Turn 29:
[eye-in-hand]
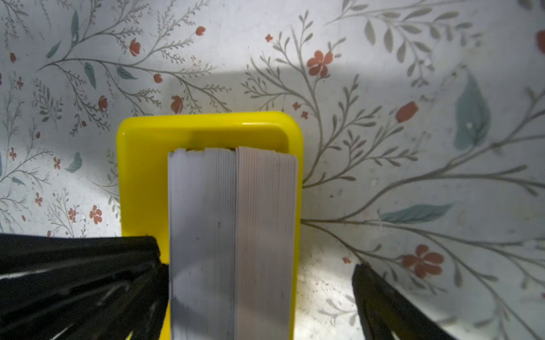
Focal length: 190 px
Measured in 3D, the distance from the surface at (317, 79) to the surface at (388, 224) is 8 centimeters.
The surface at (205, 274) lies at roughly 8 centimeters from the camera.
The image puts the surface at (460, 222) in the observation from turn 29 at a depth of 9 centimeters.
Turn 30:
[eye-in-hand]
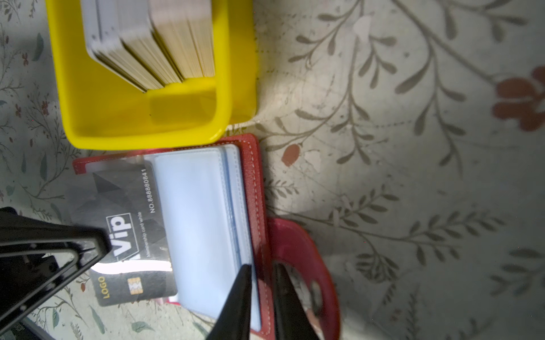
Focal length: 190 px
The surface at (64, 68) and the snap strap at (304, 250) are 14 centimeters apart.
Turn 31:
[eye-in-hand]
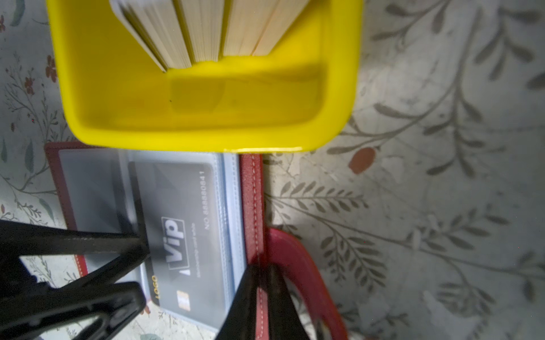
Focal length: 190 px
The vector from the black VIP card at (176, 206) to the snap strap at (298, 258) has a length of 6 centimeters.
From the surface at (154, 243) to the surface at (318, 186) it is 10 centimeters.
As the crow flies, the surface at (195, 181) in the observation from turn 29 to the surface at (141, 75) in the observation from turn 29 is 11 centimeters.
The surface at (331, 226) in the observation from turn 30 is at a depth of 9 centimeters.
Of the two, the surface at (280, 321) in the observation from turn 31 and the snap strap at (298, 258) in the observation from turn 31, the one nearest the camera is the surface at (280, 321) in the observation from turn 31.
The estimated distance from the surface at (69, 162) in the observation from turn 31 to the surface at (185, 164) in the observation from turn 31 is 10 centimeters.
